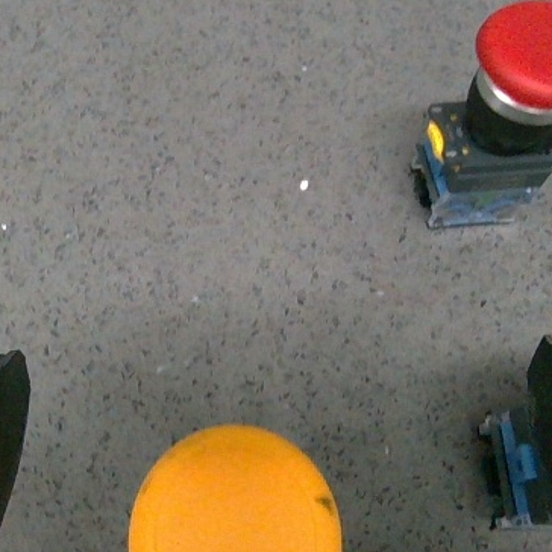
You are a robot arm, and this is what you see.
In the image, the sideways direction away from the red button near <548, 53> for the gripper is left.
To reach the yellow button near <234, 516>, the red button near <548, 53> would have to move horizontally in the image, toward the left.
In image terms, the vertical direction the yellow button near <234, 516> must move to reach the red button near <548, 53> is up.
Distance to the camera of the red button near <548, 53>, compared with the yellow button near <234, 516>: farther.
